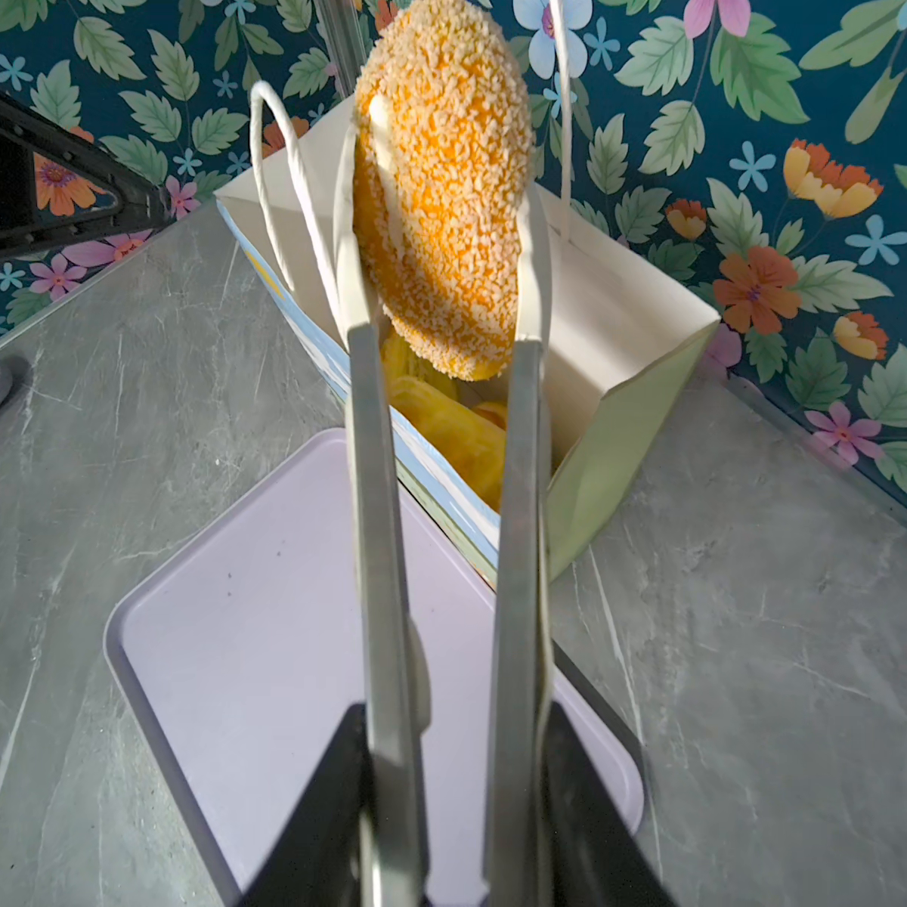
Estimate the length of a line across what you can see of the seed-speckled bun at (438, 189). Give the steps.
Physical size ~ 4.8 cm
Opposite edges: (353, 188), (524, 192)
Apparent size = sqrt((524 - 353)**2 + (192 - 188)**2) = 171 px
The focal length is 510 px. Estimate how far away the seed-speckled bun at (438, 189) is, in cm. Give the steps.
Depth = focal length * physical size / apparent size = 510 * 4.8 / 171 = 14.3 cm
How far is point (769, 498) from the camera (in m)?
0.429
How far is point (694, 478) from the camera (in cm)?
44.2
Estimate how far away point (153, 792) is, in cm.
38.9
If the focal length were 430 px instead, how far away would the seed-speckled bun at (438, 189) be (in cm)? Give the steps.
Depth = focal length * physical size / apparent size = 430 * 4.8 / 171 = 12.1 cm
